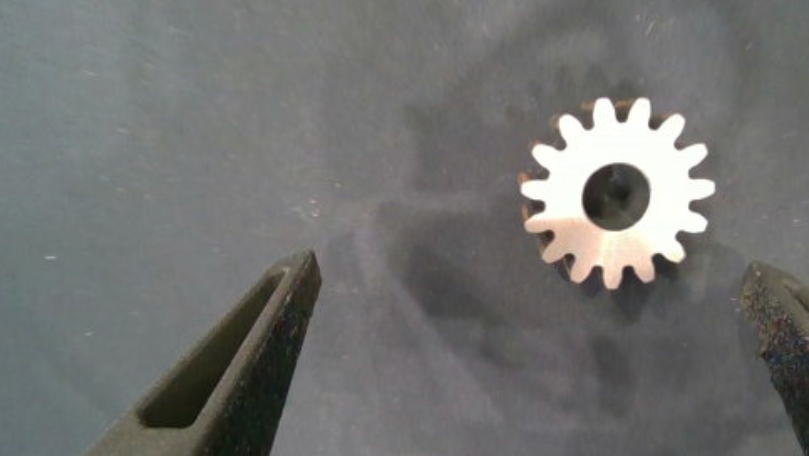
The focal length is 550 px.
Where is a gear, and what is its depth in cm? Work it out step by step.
Position in the image: (613, 245)
Edges: (567, 115), (657, 254)
Apparent size = sqrt((657 - 567)**2 + (254 - 115)**2) = 166 px
Real size ~ 3.7 cm
Distance = focal length * real size / apparent size = 550 * 3.7 / 166 = 12.3 cm
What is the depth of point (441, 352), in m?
0.159
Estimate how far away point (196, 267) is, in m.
0.153
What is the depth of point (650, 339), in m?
0.156
